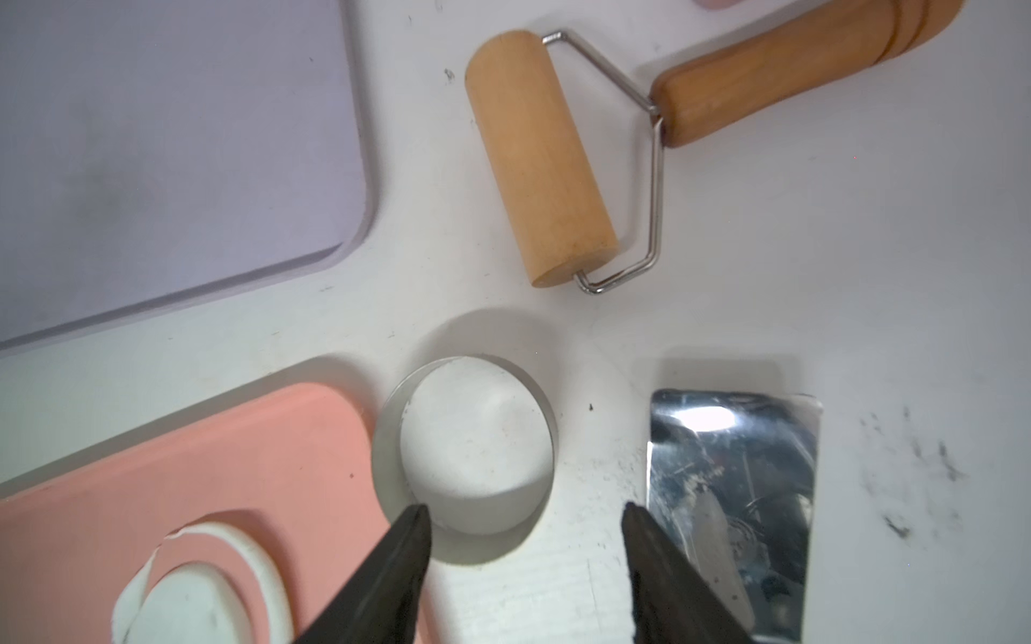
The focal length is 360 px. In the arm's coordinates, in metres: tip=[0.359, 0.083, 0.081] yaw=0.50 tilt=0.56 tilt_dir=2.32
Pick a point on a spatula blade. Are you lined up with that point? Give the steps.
Spatula blade: pixel (736, 473)
Going straight down, the gripper lands at: (546, 448)
Error right in the image ≈ 0.079 m
Error up in the image ≈ -0.004 m
Image right, in the arm's axes = (cos(yaw), sin(yaw)) = (cos(0.50), sin(0.50)) = (0.878, 0.479)
Image up, in the arm's axes = (-sin(yaw), cos(yaw)) = (-0.479, 0.878)
Move = error right × image right + error up × image up = 0.079 × (0.878, 0.479) + (-0.004) × (-0.479, 0.878) = (0.071, 0.034) m
New position = tip + move = (0.359, 0.083) + (0.071, 0.034) = (0.430, 0.117) m
Distance to move = √(0.071² + 0.034²) = 0.079 m
Lined up (within 0.02 m)? 0.079 ≥ 0.02, so no
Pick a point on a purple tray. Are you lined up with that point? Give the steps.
Purple tray: pixel (168, 139)
Going straight down, the gripper lands at: (546, 448)
Error right in the image ≈ -0.230 m
Error up in the image ≈ 0.161 m
Image right, in the arm's axes = (cos(yaw), sin(yaw)) = (cos(0.50), sin(0.50)) = (0.878, 0.479)
Image up, in the arm's axes = (-sin(yaw), cos(yaw)) = (-0.479, 0.878)
Move = error right × image right + error up × image up = -0.230 × (0.878, 0.479) + 0.161 × (-0.479, 0.878) = (-0.279, 0.031) m
New position = tip + move = (0.359, 0.083) + (-0.279, 0.031) = (0.080, 0.114) m
Distance to move = √((-0.279)² + 0.031²) = 0.281 m
Lined up (within 0.02 m)? 0.281 ≥ 0.02, so no
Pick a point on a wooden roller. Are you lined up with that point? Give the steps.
Wooden roller: pixel (542, 155)
Going straight down, the gripper lands at: (546, 448)
Error right in the image ≈ 0.002 m
Error up in the image ≈ 0.114 m
Image right, in the arm's axes = (cos(yaw), sin(yaw)) = (cos(0.50), sin(0.50)) = (0.878, 0.479)
Image up, in the arm's axes = (-sin(yaw), cos(yaw)) = (-0.479, 0.878)
Move = error right × image right + error up × image up = 0.002 × (0.878, 0.479) + 0.114 × (-0.479, 0.878) = (-0.053, 0.101) m
New position = tip + move = (0.359, 0.083) + (-0.053, 0.101) = (0.306, 0.184) m
Distance to move = √((-0.053)² + 0.101²) = 0.114 m
Lined up (within 0.02 m)? 0.114 ≥ 0.02, so no
